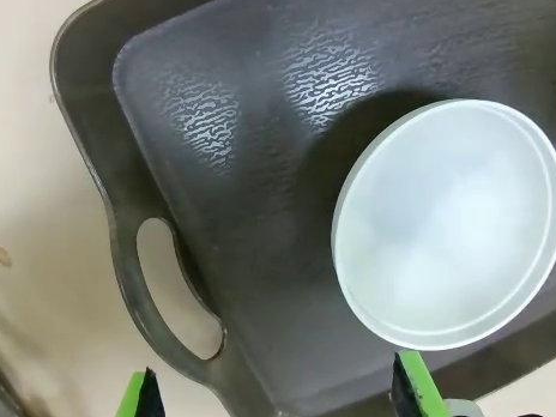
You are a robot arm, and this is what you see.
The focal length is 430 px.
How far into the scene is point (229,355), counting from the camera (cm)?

23.5 cm, roughly.

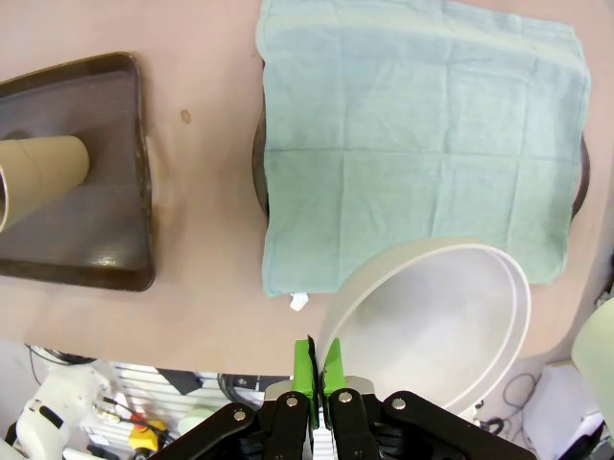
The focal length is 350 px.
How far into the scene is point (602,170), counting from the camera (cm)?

36.8 cm, roughly.

